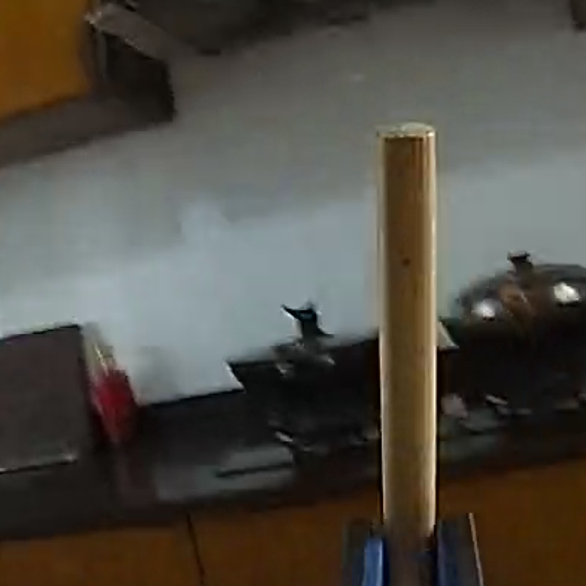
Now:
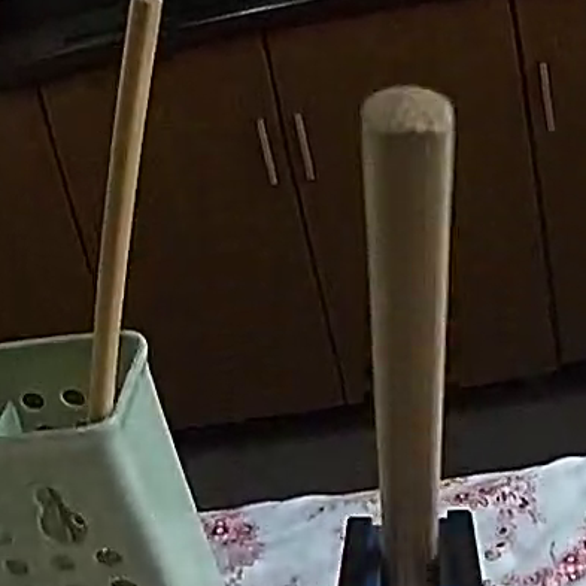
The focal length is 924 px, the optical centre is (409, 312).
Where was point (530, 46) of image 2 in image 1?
out of view
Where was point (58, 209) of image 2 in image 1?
out of view
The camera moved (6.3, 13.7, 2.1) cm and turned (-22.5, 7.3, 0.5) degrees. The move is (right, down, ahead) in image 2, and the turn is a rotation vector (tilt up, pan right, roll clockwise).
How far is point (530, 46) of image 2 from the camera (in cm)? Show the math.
In image 1: out of view, so can't triangulate
Estimated depth ~ 134.9 cm
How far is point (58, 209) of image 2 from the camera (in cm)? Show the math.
In image 1: out of view, so can't triangulate
Estimated depth ~ 143.7 cm
